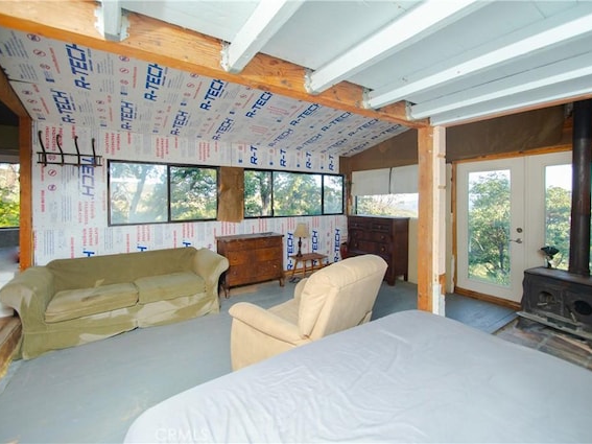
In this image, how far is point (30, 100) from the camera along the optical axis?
284cm

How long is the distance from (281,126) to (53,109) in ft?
8.57

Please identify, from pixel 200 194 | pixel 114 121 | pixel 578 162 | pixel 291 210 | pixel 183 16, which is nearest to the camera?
pixel 183 16

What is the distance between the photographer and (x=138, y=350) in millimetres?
2575

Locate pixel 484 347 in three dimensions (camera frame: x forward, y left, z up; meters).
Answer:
(1.36, -0.90, -0.59)

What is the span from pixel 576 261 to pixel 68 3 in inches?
169

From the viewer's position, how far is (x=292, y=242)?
203 inches

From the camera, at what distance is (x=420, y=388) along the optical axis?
1082mm

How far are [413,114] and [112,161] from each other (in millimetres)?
3518

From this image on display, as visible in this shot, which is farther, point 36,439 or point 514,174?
point 514,174

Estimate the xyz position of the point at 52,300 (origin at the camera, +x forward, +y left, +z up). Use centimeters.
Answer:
(267, 226, -73)

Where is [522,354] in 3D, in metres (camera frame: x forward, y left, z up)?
(1.29, -1.02, -0.60)

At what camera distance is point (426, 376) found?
1.15m

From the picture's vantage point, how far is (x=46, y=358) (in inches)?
95.9

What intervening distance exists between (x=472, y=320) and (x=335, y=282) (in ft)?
8.04

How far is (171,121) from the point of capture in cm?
358

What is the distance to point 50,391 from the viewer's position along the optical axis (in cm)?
201

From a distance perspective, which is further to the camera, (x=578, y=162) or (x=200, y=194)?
(x=200, y=194)

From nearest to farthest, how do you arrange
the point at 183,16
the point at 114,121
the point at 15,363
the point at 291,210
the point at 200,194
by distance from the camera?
1. the point at 183,16
2. the point at 15,363
3. the point at 114,121
4. the point at 200,194
5. the point at 291,210

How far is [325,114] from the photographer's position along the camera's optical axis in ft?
13.0

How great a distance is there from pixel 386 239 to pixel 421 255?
5.97ft

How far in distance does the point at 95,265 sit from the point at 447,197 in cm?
461
